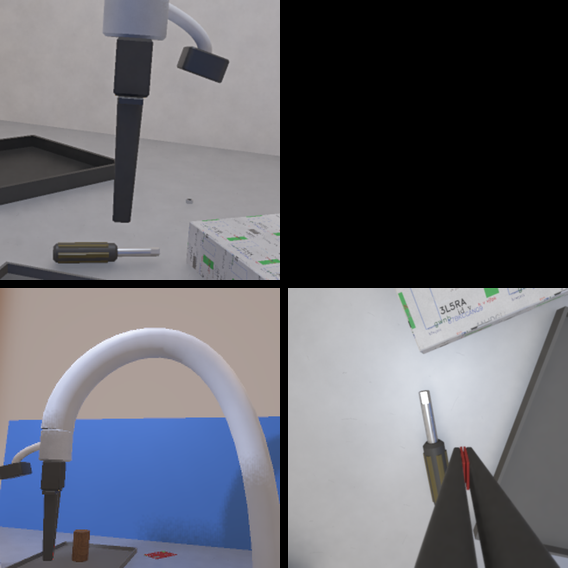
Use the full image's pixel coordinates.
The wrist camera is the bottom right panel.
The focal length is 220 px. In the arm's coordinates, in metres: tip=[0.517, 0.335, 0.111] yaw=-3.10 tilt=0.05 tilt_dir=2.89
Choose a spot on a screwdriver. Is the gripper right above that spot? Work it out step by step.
Screwdriver: at (432, 447)
Spot straight below the gripper: (456, 434)
Offset right in the image ≈ -0.022 m
Offset up in the image ≈ -0.004 m
Image right, in the arm's axes = (cos(yaw), sin(yaw)) = (cos(-3.10), sin(-3.10)) = (-0.999, -0.042)
Image up, in the arm's axes = (-sin(yaw), cos(yaw)) = (0.042, -0.999)
Move = offset right × image right + offset up × image up = -0.022 × (-0.999, -0.042) + (-0.004) × (0.042, -0.999) = (0.022, 0.005) m
New position = tip + move = (0.517, 0.335) + (0.022, 0.005) = (0.539, 0.340) m
Length of the move = √(0.022² + 0.005²) = 0.023 m
Lined up (within 0.02 m)? 0.023 ≥ 0.02, so no
